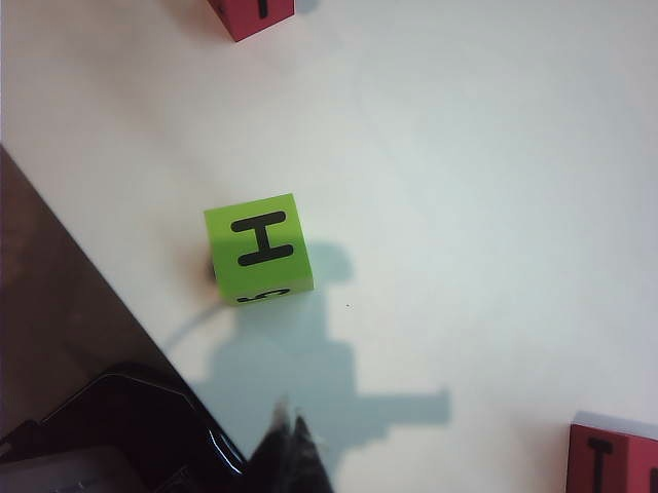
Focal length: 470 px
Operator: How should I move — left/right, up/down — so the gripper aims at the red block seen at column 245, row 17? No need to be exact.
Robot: 6 centimeters to the left, 5 centimeters up
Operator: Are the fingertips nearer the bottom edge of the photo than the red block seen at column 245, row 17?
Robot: yes
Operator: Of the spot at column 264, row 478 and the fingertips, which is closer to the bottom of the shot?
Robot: the spot at column 264, row 478
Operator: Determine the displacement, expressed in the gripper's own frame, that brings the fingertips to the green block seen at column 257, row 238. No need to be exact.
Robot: 4 centimeters to the left, 5 centimeters down, 16 centimeters forward
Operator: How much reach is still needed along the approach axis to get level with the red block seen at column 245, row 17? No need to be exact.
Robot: ~30 centimeters
